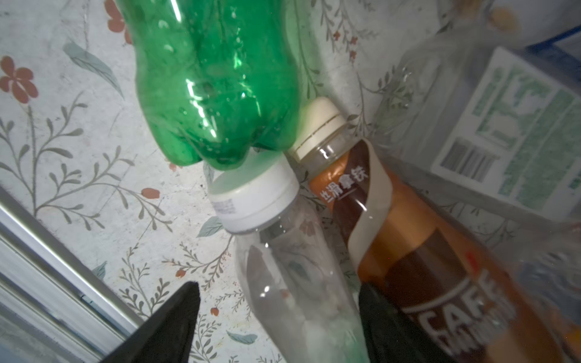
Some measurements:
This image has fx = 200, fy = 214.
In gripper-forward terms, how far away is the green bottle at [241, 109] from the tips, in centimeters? 1.1 cm
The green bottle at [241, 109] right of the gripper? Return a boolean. false
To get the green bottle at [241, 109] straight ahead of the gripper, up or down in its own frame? up
